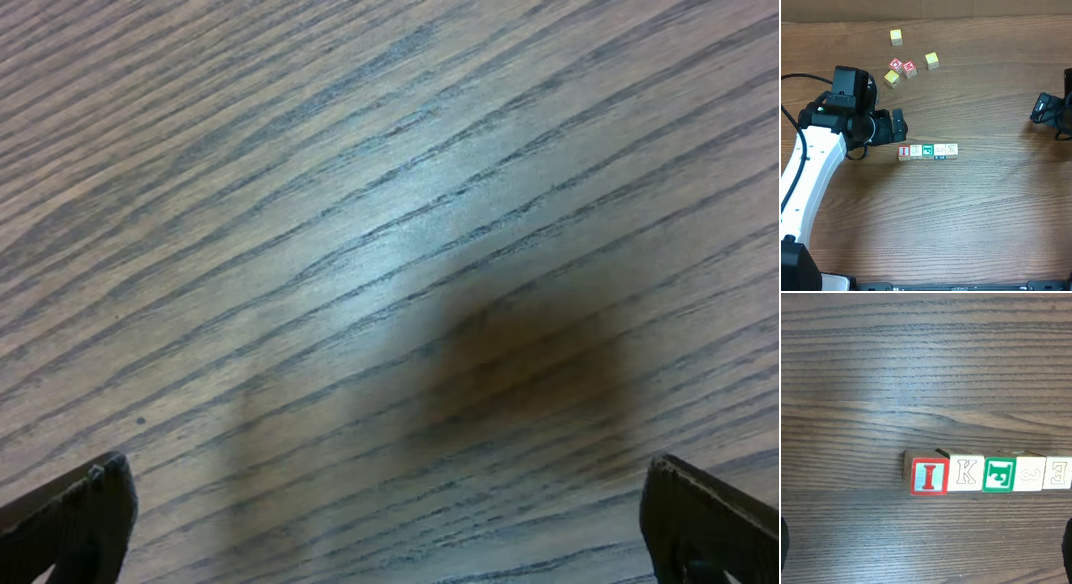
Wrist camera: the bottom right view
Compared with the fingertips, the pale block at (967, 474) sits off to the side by 1.5 inches to the right.
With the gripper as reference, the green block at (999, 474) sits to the right.
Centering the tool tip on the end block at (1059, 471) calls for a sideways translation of 4.9 inches to the right.
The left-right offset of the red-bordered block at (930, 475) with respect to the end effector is 0.3 inches to the right.
